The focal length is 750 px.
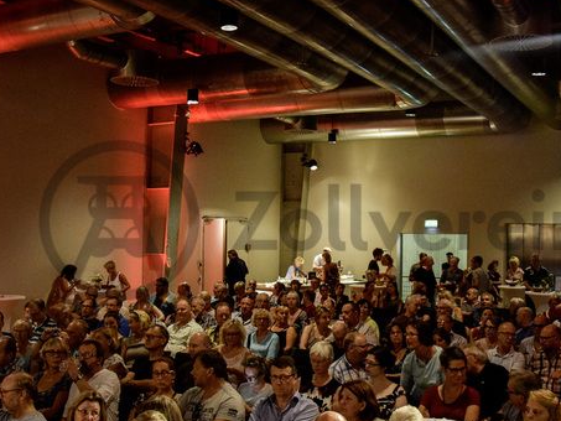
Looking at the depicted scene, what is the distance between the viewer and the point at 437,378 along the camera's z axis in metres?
5.31

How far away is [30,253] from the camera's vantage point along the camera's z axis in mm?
10697

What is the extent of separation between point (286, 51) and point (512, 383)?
531cm

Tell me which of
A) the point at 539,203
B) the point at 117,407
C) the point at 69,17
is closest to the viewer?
the point at 117,407

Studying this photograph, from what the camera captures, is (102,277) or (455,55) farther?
(102,277)

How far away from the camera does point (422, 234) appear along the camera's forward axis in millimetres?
15918

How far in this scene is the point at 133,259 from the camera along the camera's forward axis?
1247cm

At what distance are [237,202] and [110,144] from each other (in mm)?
3873

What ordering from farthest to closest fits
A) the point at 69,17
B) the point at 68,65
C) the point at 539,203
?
1. the point at 539,203
2. the point at 68,65
3. the point at 69,17

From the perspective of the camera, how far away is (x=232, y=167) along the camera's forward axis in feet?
49.4

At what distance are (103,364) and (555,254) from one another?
1150cm

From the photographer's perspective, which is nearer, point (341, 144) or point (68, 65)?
point (68, 65)

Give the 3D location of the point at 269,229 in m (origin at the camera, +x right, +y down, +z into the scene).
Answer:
(-0.24, 0.42, 16.45)

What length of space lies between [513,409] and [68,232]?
8.33m

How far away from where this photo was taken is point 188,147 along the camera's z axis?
43.1 feet

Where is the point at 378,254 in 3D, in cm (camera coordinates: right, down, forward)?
(178, 80, 1348)

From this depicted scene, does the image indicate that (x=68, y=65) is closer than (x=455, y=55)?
No

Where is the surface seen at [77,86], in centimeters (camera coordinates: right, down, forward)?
(-306, -188, 1144)

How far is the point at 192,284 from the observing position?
1396 cm

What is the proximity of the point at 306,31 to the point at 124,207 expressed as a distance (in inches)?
239

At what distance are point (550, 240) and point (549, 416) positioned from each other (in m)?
11.8

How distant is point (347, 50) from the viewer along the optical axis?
7.96m

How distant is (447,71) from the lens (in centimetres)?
897
